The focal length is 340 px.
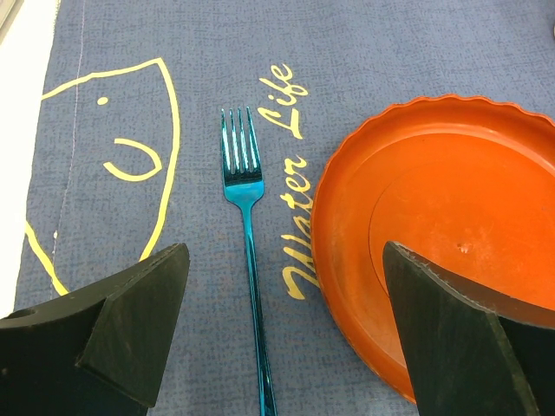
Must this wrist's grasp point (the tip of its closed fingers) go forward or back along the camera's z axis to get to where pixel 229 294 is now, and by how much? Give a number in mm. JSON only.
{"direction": "forward", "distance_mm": 25}

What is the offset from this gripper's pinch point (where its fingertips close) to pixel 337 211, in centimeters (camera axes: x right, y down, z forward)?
(3.0, -1.8, 4.0)

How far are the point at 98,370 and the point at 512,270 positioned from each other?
0.194 metres

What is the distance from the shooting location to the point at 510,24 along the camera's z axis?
261mm

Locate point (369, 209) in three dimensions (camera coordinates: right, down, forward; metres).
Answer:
(0.050, 0.000, 0.193)

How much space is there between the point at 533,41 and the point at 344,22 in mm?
144

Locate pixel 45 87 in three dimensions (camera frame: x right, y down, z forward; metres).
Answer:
(-0.161, -0.082, 0.228)

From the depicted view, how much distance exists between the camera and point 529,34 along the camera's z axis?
10.13 inches

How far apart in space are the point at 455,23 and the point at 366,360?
10.13 inches

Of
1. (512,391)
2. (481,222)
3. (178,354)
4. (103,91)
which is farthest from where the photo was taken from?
(103,91)

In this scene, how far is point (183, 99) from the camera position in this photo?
0.224 meters

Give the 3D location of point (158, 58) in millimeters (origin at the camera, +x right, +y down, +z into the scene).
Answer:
(-88, -107, 239)

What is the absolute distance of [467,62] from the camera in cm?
24.4

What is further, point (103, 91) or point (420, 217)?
point (103, 91)

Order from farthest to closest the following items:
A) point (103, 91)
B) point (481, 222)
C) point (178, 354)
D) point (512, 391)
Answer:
point (103, 91), point (481, 222), point (178, 354), point (512, 391)

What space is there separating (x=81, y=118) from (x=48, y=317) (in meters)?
0.186

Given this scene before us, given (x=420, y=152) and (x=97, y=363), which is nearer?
(x=97, y=363)

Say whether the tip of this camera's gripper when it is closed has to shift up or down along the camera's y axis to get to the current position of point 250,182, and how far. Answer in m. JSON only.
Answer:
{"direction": "up", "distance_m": 0.034}

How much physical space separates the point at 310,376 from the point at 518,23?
300 millimetres

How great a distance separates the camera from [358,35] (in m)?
0.251

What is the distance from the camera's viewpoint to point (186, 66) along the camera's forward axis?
23.6 cm

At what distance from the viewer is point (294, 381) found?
16.0 centimetres

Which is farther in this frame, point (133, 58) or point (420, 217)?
point (133, 58)

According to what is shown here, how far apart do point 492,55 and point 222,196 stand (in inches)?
8.80

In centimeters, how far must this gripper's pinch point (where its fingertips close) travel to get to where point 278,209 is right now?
4.9

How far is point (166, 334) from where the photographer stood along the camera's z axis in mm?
125

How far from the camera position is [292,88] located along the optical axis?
0.229 m
